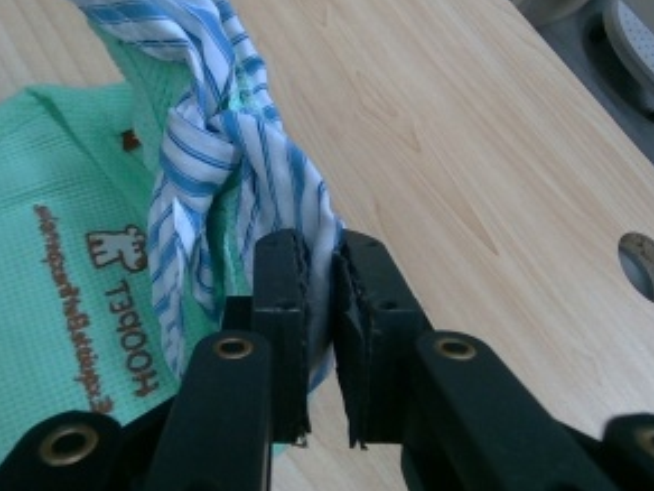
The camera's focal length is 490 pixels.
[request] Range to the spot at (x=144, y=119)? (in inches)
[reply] about 4.8 inches
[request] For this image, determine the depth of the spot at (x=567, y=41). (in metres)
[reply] about 1.531 metres
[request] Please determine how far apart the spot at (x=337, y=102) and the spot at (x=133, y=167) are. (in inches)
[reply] about 4.9 inches
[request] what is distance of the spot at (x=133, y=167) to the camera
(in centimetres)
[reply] about 20.4 centimetres
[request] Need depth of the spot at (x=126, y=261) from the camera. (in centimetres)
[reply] about 18.9 centimetres
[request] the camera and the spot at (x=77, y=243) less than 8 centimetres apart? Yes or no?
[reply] no
